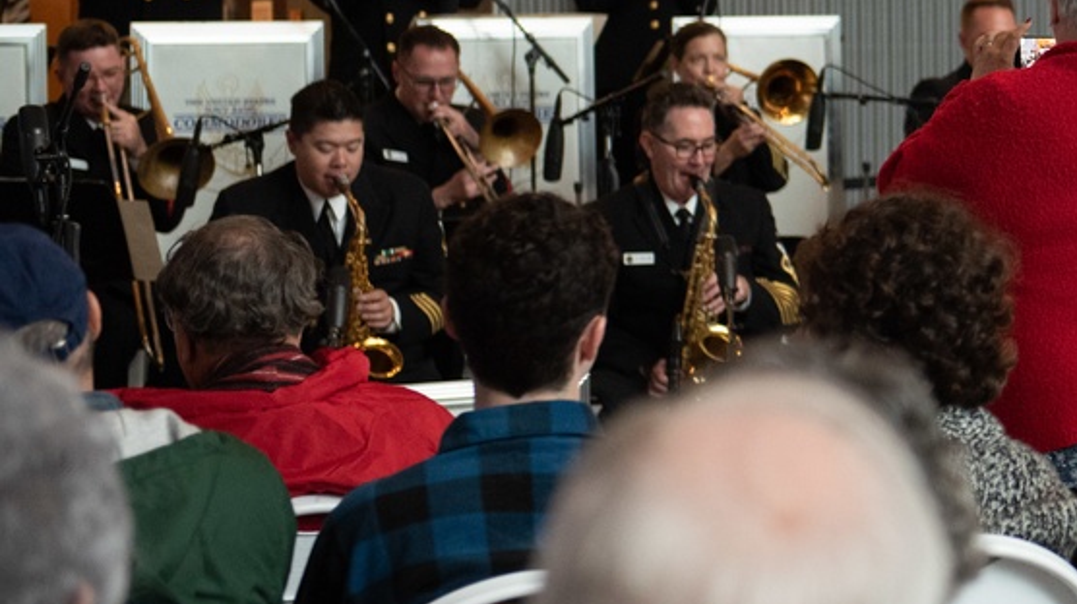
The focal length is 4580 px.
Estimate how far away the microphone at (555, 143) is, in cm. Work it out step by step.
Edges: (556, 95), (553, 182)
True span parallel to the image plane ≈ 26.3 cm
Apparent span = √((556 - 553)² + (182 - 95)²) = 87 px
Distance from the camera = focal length × true span / apparent span = 4580 × 26.3 / 87 = 1384.5 cm
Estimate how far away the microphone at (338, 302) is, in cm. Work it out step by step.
Edges: (340, 265), (332, 348)
True span parallel to the image plane ≈ 16.7 cm
Apparent span = √((340 - 332)² + (348 - 265)²) = 83 px
Distance from the camera = focal length × true span / apparent span = 4580 × 16.7 / 83 = 921.5 cm
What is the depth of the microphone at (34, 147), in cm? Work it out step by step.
Edges: (27, 104), (37, 179)
True span parallel to the image plane ≈ 18.1 cm
Apparent span = √((37 - 27)² + (179 - 104)²) = 76 px
Distance from the camera = focal length × true span / apparent span = 4580 × 18.1 / 76 = 1090.8 cm
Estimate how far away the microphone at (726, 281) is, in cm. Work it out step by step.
Edges: (726, 235), (728, 326)
True span parallel to the image plane ≈ 21.3 cm
Apparent span = √((728 - 726)² + (326 - 235)²) = 91 px
Distance from the camera = focal length × true span / apparent span = 4580 × 21.3 / 91 = 1072.0 cm
